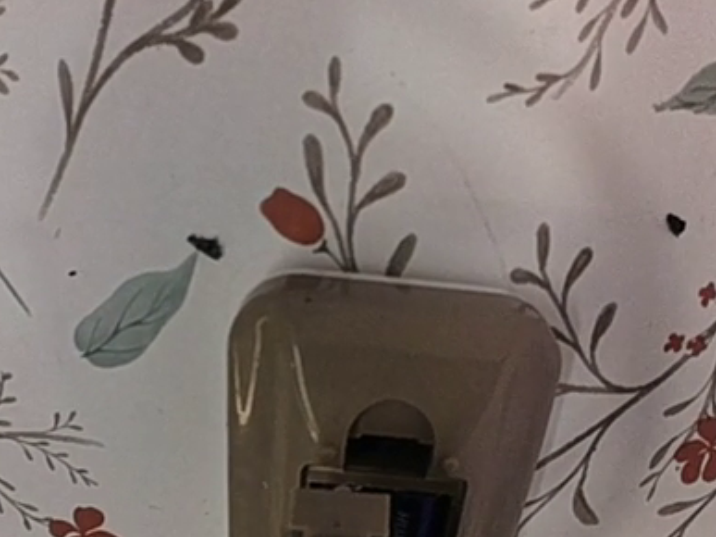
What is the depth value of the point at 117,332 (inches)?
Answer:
4.1 inches
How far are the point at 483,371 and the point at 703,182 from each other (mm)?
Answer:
50 millimeters
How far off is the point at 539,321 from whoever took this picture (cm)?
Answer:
8.8 centimeters
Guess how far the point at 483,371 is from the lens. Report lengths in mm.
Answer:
84 millimeters
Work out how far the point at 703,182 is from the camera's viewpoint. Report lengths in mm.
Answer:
94 millimeters
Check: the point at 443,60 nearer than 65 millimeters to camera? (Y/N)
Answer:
N
